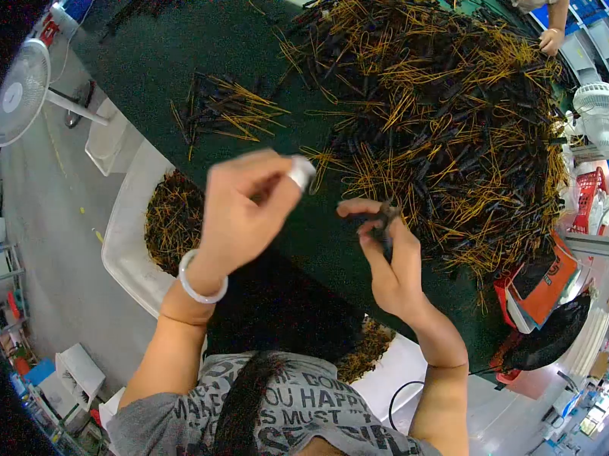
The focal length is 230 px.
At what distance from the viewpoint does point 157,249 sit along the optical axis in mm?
940

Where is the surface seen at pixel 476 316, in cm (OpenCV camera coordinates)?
(34.9, 19.1, 36.1)

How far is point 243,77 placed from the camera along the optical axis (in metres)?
0.325

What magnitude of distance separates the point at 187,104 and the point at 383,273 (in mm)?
395

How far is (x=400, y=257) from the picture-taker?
20.6cm

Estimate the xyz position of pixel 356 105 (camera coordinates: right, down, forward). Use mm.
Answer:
(78, -194, 325)

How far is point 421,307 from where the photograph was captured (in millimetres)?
230

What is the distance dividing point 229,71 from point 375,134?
273 millimetres

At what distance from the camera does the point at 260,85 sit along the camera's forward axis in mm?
327

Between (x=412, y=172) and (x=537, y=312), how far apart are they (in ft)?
1.875

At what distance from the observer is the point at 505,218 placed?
265mm

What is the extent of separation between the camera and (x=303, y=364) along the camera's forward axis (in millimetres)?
352

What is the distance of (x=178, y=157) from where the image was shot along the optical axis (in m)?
0.334

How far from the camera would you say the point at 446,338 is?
0.260 m

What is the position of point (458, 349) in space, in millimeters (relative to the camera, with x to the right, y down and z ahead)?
(234, 198, 271)

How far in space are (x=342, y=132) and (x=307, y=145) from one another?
57 mm
